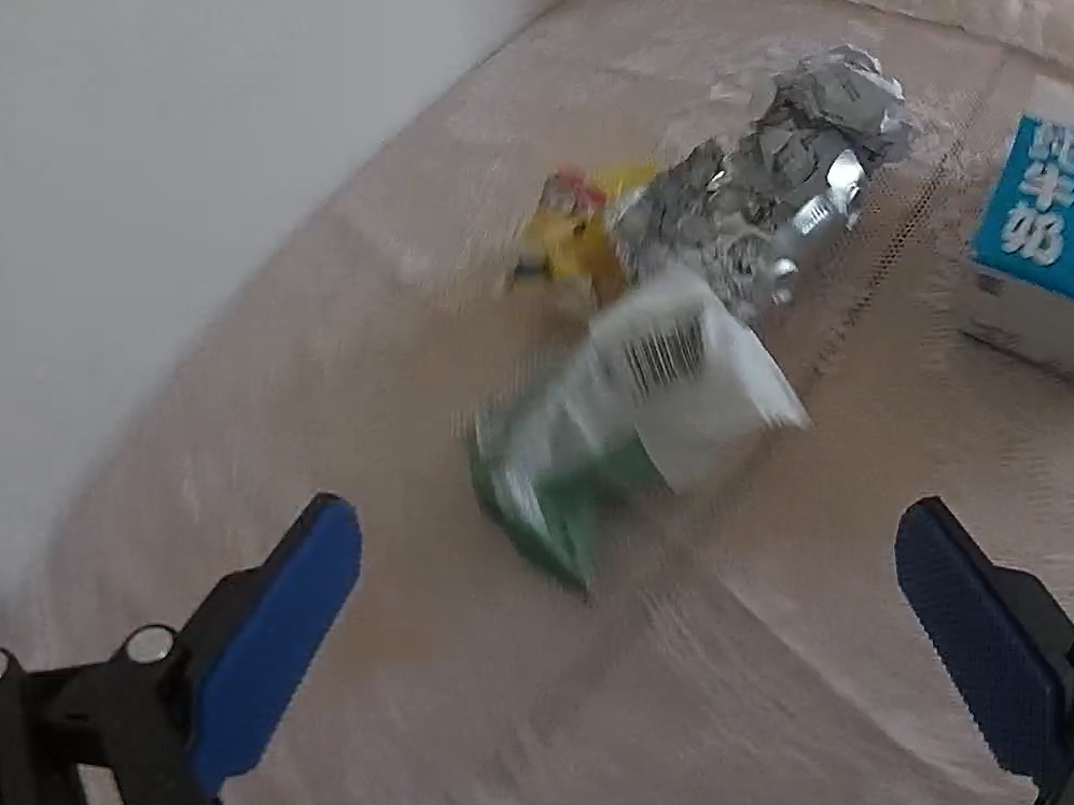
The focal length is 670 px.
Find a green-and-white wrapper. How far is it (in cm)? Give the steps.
Location: (629, 420)
Edges: (498, 521), (752, 331)
Apparent size = sqrt((752 - 498)^2 + (521 - 331)^2) = 317 px
Actual size: about 8.6 cm
Depth = focal length * actual size / apparent size = 670 * 8.6 / 317 = 18.2 cm
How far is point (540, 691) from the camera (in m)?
0.18
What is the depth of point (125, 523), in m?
0.27
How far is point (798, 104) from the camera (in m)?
0.22
